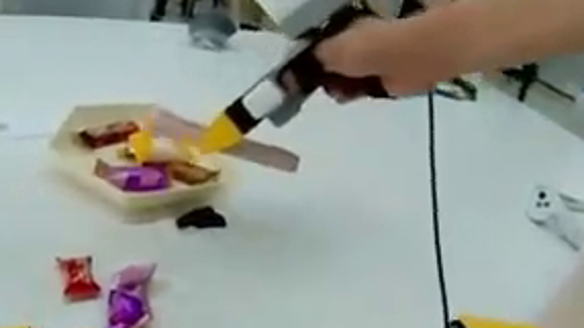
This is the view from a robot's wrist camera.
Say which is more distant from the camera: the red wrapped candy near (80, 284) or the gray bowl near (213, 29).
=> the gray bowl
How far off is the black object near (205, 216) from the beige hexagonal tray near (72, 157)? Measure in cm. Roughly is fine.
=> 16 centimetres
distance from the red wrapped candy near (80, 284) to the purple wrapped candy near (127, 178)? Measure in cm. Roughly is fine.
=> 14 centimetres
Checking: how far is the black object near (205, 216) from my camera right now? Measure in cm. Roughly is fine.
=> 43 centimetres
